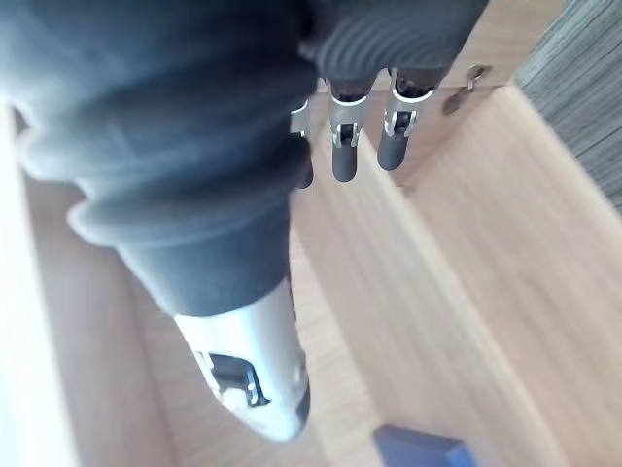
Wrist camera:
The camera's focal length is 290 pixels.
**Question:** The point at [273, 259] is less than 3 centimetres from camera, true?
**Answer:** Nope

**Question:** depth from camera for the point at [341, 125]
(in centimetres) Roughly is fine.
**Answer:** 17 centimetres

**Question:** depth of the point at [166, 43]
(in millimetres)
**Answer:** 39 millimetres

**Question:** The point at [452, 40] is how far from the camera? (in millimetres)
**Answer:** 76 millimetres

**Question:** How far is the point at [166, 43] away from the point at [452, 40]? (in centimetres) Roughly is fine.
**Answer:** 7 centimetres

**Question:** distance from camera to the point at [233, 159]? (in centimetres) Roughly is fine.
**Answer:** 5 centimetres

